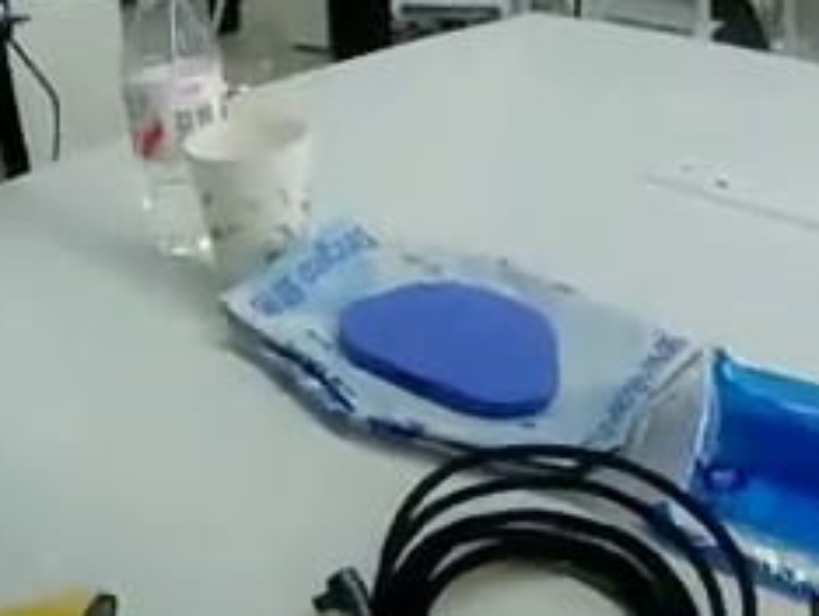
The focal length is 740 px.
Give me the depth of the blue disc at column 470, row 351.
approx. 0.332 m
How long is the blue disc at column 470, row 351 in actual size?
approx. 0.107 m
